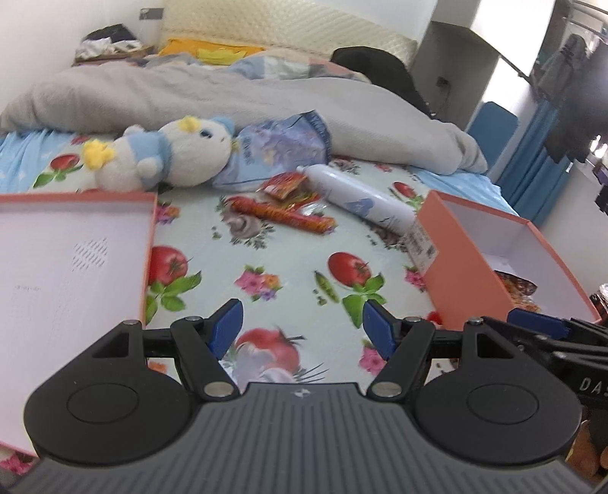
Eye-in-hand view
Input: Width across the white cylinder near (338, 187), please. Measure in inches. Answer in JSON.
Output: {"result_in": 2.3}
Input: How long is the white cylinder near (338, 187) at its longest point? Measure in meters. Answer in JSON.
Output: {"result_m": 0.235}
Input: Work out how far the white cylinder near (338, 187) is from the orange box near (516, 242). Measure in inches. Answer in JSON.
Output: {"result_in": 18.1}
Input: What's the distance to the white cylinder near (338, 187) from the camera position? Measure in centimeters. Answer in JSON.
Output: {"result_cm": 49.9}
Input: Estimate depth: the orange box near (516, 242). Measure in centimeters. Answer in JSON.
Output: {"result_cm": 53.9}
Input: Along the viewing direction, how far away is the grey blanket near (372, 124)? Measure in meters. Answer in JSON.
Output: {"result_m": 0.749}
